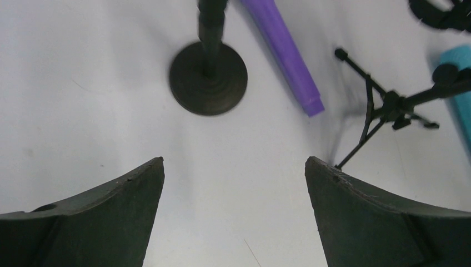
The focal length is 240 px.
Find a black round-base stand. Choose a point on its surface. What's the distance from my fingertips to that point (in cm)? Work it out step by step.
Where the fingertips would meet: at (234, 164), depth ≈ 14.9 cm
Black round-base stand: at (206, 94), depth ≈ 31.9 cm
Ahead = object depth - fingertip depth = 31.9 - 14.9 = 17.0 cm
Right of the fingertips ≈ -3.9 cm
Down from the fingertips ≈ -7.1 cm
Distance = √(ahead² + right² + down²) = √(17.0² + (-3.9)² + (-7.1)²) = 18.8 cm
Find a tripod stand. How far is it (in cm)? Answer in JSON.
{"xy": [452, 80], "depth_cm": 21.7}
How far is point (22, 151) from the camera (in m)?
0.293
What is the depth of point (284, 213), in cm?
32.4
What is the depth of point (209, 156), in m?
0.323
